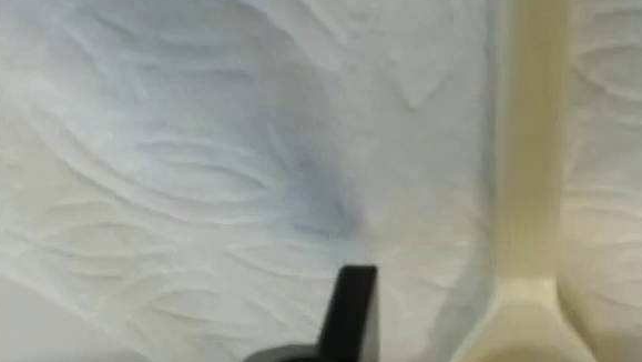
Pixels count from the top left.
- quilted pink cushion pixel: quilted pink cushion not found
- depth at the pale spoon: 13.3 cm
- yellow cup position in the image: not visible
